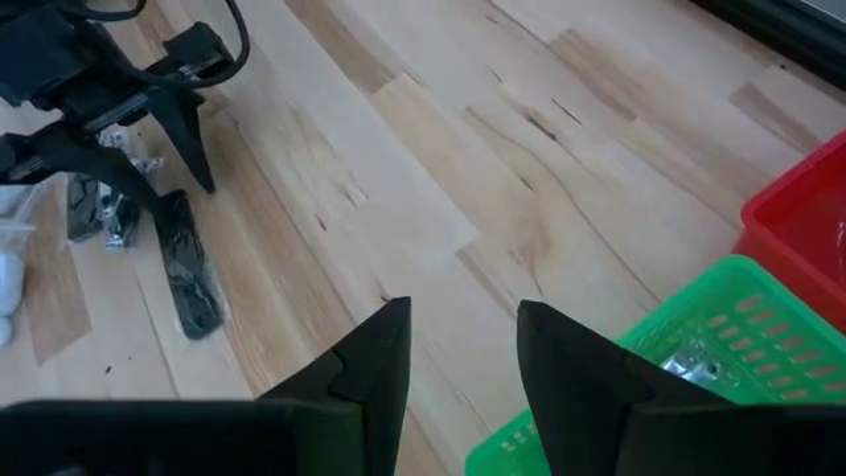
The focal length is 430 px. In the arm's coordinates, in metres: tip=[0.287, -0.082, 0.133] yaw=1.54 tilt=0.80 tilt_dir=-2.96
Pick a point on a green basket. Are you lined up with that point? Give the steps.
Green basket: pixel (776, 348)
Where the gripper would land if lowered straight down: (497, 378)
Offset right in the image ≈ 0.127 m
Offset up in the image ≈ 0.007 m
Image right, in the arm's axes = (cos(yaw), sin(yaw)) = (cos(1.54), sin(1.54)) = (0.031, 1.000)
Image up, in the arm's axes = (-sin(yaw), cos(yaw)) = (-1.000, 0.031)
Move = offset right · image right + offset up · image up = 0.127 · (0.031, 1.000) + 0.007 · (-1.000, 0.031) = (-0.003, 0.127) m
Target = tip + move = (0.287, -0.082) + (-0.003, 0.127) = (0.284, 0.045) m
Distance to move = √((-0.003)² + 0.127²) = 0.127 m
Lined up (within 0.02 m)? 0.127 ≥ 0.02, so no
